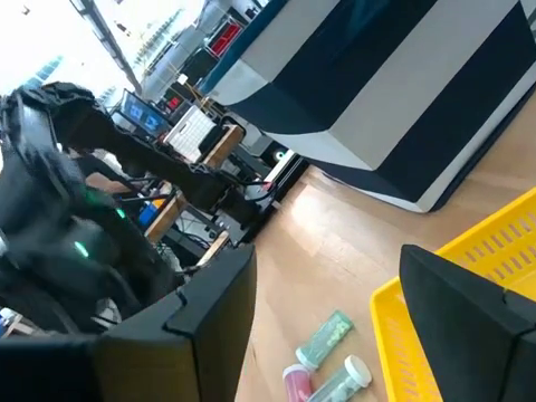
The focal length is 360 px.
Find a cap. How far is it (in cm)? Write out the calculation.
Position in the image: (356, 366)
Opposite edges: (346, 358), (370, 382)
Apparent size = sqrt((370 - 346)**2 + (382 - 358)**2) = 34 px
Real size ~ 2.8 cm
Depth = focal length * real size / apparent size = 360 * 2.8 / 34 = 29.6 cm
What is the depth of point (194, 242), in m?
1.98
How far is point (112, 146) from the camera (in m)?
0.57
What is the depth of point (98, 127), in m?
0.55
